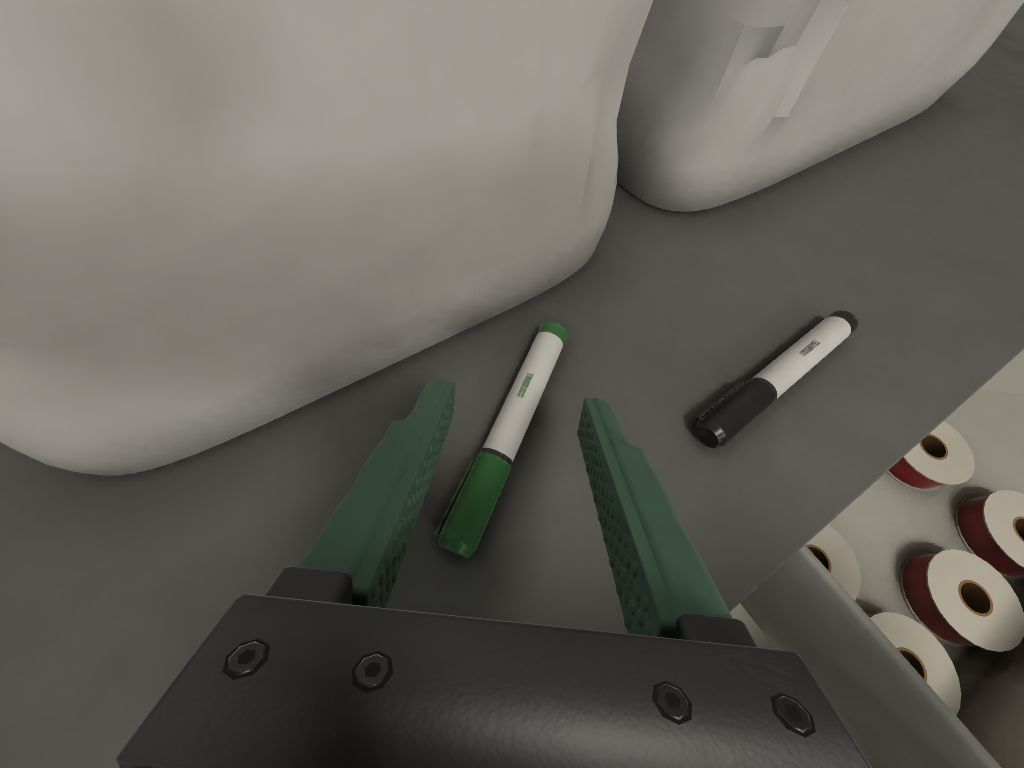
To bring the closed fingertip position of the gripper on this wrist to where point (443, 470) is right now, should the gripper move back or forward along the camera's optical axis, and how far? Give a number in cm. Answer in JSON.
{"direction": "forward", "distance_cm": 4.5}

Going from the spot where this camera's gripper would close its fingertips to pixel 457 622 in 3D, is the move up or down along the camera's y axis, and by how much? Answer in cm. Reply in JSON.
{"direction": "down", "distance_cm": 2.3}

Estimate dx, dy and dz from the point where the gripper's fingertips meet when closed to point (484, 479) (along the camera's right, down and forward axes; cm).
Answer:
(-1.5, 3.5, 2.6)

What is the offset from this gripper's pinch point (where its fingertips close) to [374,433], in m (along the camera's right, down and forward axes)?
(-0.076, 0.017, 0.052)

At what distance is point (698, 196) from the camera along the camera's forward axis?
30.0 cm

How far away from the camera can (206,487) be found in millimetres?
202

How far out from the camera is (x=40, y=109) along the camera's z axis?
95 millimetres

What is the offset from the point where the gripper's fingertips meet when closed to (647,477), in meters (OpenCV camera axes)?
(0.036, 0.016, -0.053)

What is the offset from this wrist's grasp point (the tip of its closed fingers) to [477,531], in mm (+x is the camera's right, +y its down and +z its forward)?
(-18, 57, 18)

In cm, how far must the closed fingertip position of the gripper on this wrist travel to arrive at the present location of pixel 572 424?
7.0

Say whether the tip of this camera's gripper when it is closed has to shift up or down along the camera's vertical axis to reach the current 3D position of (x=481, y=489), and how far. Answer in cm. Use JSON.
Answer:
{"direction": "down", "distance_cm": 4.0}

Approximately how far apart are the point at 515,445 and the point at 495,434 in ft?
0.038

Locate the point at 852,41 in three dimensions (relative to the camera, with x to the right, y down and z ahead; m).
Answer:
(0.207, -0.208, 0.248)

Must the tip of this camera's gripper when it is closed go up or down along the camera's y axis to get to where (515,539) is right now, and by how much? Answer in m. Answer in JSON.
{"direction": "down", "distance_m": 0.066}

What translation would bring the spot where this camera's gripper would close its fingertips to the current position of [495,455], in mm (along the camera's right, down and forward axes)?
(-10, 25, 32)

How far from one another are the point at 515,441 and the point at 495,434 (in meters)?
0.011

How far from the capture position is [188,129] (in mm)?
113

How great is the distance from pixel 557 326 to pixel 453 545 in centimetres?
13.1

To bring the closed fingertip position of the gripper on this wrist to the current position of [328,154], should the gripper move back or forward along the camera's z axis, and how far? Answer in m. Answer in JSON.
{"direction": "back", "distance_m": 0.031}

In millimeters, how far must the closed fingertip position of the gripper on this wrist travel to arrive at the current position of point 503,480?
49
